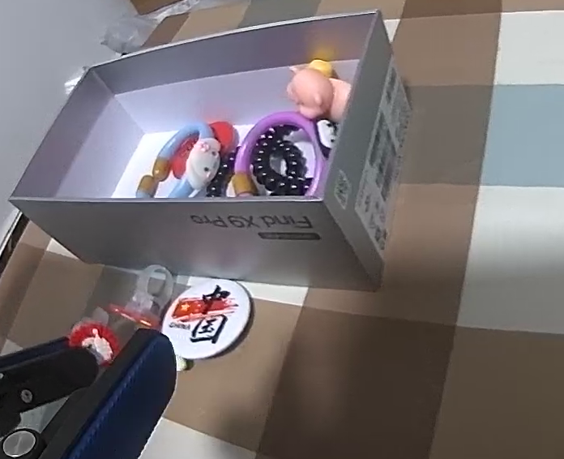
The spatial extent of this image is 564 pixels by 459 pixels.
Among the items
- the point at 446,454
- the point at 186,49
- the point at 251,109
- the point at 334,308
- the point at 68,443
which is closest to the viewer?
the point at 68,443

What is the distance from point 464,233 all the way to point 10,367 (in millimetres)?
186

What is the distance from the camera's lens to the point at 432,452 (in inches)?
5.91

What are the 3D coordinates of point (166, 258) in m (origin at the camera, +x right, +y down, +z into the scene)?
(-0.053, 0.013, 0.226)

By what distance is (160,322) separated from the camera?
0.225 meters

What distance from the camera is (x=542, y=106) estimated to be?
201 millimetres

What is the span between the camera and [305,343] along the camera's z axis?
193mm

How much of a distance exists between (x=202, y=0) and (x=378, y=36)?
100.6 cm

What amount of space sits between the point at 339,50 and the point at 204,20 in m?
0.205

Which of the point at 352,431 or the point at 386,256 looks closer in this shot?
the point at 352,431

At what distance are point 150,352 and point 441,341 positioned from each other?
0.357 ft

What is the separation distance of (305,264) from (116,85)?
174 millimetres

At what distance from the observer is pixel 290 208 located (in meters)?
0.154

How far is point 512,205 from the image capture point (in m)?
0.183

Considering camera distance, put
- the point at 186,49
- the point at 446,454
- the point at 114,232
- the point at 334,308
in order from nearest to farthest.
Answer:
the point at 446,454
the point at 334,308
the point at 114,232
the point at 186,49

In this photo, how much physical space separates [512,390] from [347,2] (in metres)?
0.267

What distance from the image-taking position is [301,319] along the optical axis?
19.9cm

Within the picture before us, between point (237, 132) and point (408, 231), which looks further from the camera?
point (237, 132)

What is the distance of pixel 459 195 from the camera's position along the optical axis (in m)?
0.197

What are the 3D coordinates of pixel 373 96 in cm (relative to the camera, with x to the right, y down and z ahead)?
(3.4, -5.1, 18.3)

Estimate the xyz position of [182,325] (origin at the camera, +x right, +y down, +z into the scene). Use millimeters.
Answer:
(-44, 41, 211)

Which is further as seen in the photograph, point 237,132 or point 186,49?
point 237,132

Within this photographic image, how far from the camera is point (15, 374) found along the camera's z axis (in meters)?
0.165
